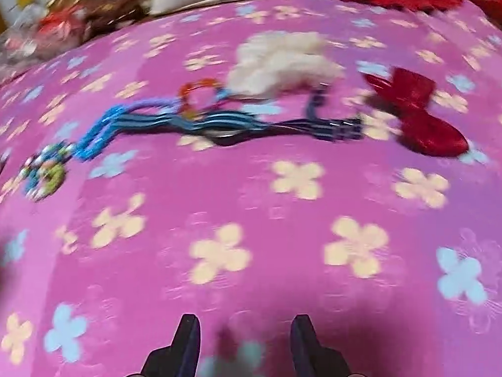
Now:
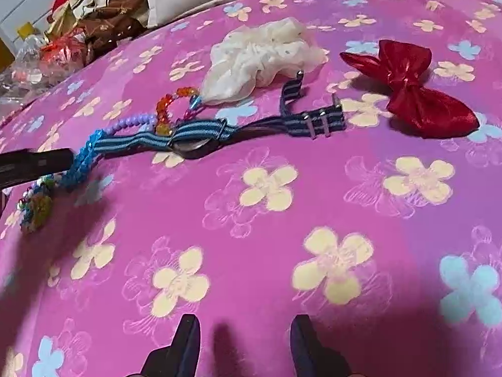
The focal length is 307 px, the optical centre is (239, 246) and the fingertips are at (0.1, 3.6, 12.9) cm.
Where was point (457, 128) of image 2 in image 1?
[451, 150]
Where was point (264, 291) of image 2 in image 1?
[300, 264]
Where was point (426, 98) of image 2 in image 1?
[429, 123]
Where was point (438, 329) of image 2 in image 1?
[436, 301]
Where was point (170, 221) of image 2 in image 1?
[204, 198]
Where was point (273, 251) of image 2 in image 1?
[305, 232]
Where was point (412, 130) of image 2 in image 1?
[415, 147]
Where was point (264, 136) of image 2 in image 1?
[290, 134]
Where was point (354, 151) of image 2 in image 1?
[369, 159]
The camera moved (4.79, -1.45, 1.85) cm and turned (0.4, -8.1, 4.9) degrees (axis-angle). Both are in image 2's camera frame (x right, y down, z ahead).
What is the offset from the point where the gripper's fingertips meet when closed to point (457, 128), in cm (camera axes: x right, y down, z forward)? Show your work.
Match in image 1: (451, 150)
Lens distortion: too large to triangulate
Depth ≈ 14.9 cm
Right of the camera ≈ 13.9 cm
Down from the camera ≈ -7.6 cm
From the fingertips = (right, down, depth) − fingertips = (13.9, -7.6, 14.9) − (0.1, 3.6, 12.9) = (13.8, -11.2, 2.0) cm
Is that point where the fingertips would close? no
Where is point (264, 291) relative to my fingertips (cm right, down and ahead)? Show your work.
Match in image 1: (300, 264)
Lens distortion: small
Without the rotation = (300, 264) rotated by (-0.4, 8.1, -4.9) degrees = (348, 260)
Shift in x = 348 − 264 = 84 px
Pixels from centre = 348 − 239 = 109 px
Depth = (focal length × move right − pixels from centre × move ahead) ÷ shift = (307 × 4.79 − 109 × 1.85) ÷ 84 = (1470.53 − 201.65) ÷ 84 = 1268.88 ÷ 84 = 15.1 cm
Right of the camera = (x − centre x) × depth ÷ focal length = (264 − 239) × 15.1 ÷ 307 = 1.2 cm
Down from the camera = (y − centre y) × depth ÷ focal length = (291 − 246) × 15.1 ÷ 307 = 2.2 cm
From the fingertips = (right, down, depth) − fingertips = (1.2, 2.2, 15.1) − (0.1, 3.6, 12.9) = (1.1, -1.4, 2.2) cm
Is that point where the fingertips would close? no
